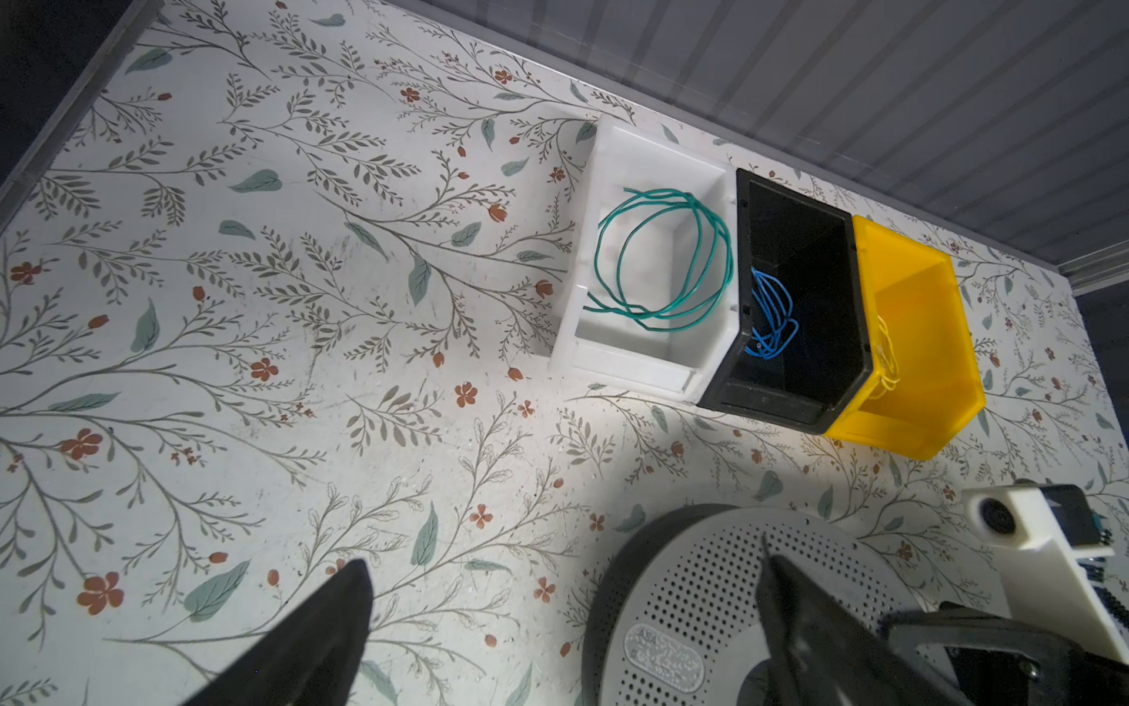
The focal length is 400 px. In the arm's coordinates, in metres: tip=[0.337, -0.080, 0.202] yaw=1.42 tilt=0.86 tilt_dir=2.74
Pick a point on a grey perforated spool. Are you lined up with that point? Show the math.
Grey perforated spool: at (680, 582)
Spot straight below the gripper: (481, 539)
Gap right in the image: about 0.107 m
Gap up in the image: about -0.021 m
Image right, in the arm's axes = (cos(yaw), sin(yaw)) = (cos(1.42), sin(1.42)) = (0.150, 0.989)
Image up, in the arm's axes = (-sin(yaw), cos(yaw)) = (-0.989, 0.150)
Move = gap right * image right + gap up * image up = 0.107 * (0.150, 0.989) + (-0.021) * (-0.989, 0.150) = (0.037, 0.103) m
Goal = tip + move = (0.337, -0.080) + (0.037, 0.103) = (0.374, 0.023) m
Distance to move = sqrt(0.037^2 + 0.103^2) = 0.109 m
Lined up (within 0.02 m)? 0.109 >= 0.02, so no
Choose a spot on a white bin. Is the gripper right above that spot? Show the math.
White bin: at (660, 363)
Spot straight below the gripper: (481, 539)
Gap right in the image: about 0.118 m
Gap up in the image: about 0.110 m
Image right, in the arm's axes = (cos(yaw), sin(yaw)) = (cos(1.42), sin(1.42)) = (0.150, 0.989)
Image up, in the arm's axes = (-sin(yaw), cos(yaw)) = (-0.989, 0.150)
Move = gap right * image right + gap up * image up = 0.118 * (0.150, 0.989) + 0.110 * (-0.989, 0.150) = (-0.091, 0.133) m
Goal = tip + move = (0.337, -0.080) + (-0.091, 0.133) = (0.246, 0.053) m
Distance to move = sqrt((-0.091)^2 + 0.133^2) = 0.161 m
Lined up (within 0.02 m)? 0.161 >= 0.02, so no
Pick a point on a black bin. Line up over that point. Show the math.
Black bin: at (785, 393)
Spot straight below the gripper: (481, 539)
Gap right in the image: about 0.228 m
Gap up in the image: about 0.096 m
Image right, in the arm's axes = (cos(yaw), sin(yaw)) = (cos(1.42), sin(1.42)) = (0.150, 0.989)
Image up, in the arm's axes = (-sin(yaw), cos(yaw)) = (-0.989, 0.150)
Move = gap right * image right + gap up * image up = 0.228 * (0.150, 0.989) + 0.096 * (-0.989, 0.150) = (-0.061, 0.240) m
Goal = tip + move = (0.337, -0.080) + (-0.061, 0.240) = (0.276, 0.160) m
Distance to move = sqrt((-0.061)^2 + 0.240^2) = 0.248 m
Lined up to begin with (within 0.02 m)? 0.248 >= 0.02, so no
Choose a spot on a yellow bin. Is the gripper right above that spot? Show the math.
Yellow bin: at (947, 408)
Spot straight below the gripper: (481, 539)
Gap right in the image: about 0.398 m
Gap up in the image: about 0.093 m
Image right, in the arm's axes = (cos(yaw), sin(yaw)) = (cos(1.42), sin(1.42)) = (0.150, 0.989)
Image up, in the arm's axes = (-sin(yaw), cos(yaw)) = (-0.989, 0.150)
Move = gap right * image right + gap up * image up = 0.398 * (0.150, 0.989) + 0.093 * (-0.989, 0.150) = (-0.032, 0.408) m
Goal = tip + move = (0.337, -0.080) + (-0.032, 0.408) = (0.305, 0.328) m
Distance to move = sqrt((-0.032)^2 + 0.408^2) = 0.409 m
Lined up (within 0.02 m)? 0.409 >= 0.02, so no
